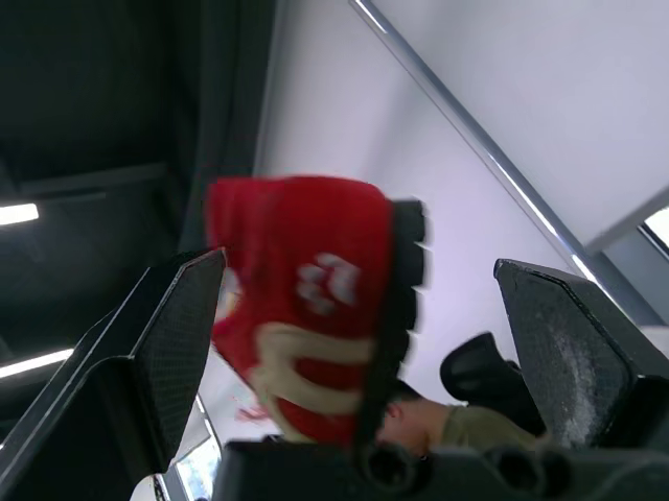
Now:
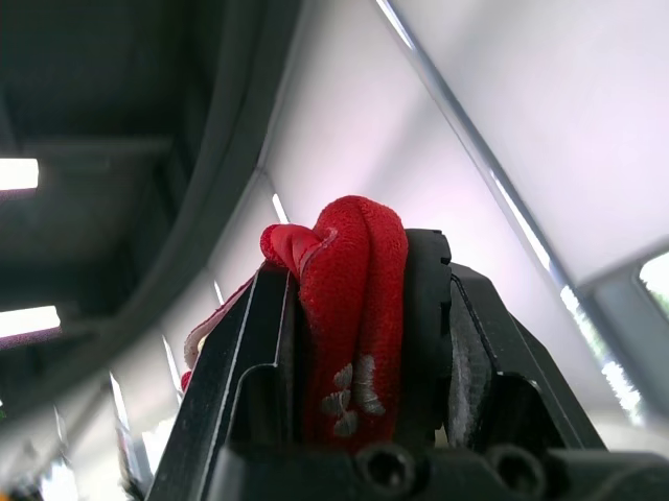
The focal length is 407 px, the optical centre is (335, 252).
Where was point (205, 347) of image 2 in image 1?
on the gripper
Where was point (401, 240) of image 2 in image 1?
on the gripper
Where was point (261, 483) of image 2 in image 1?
on the gripper
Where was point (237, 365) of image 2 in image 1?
on the gripper
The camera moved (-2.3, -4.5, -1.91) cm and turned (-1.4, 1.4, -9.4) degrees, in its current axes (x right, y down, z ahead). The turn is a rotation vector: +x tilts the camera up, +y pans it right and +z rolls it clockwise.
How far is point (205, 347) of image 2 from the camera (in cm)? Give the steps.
Match in image 1: it moves with the camera, so can't triangulate
Depth by eye ≈ 6.8 cm
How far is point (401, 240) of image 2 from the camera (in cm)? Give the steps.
Match in image 1: it moves with the camera, so can't triangulate
Depth by eye ≈ 8.2 cm
